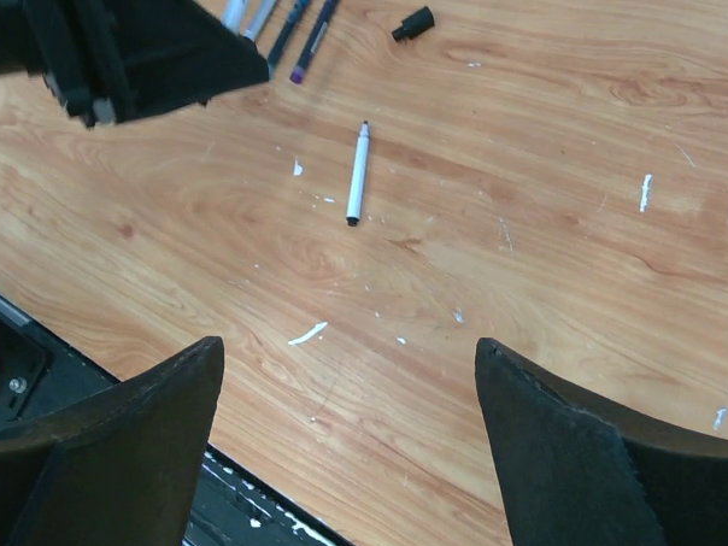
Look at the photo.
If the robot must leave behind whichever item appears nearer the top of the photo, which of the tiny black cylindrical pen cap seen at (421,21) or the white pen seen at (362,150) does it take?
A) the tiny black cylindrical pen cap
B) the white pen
B
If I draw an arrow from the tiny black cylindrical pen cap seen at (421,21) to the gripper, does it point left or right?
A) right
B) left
B
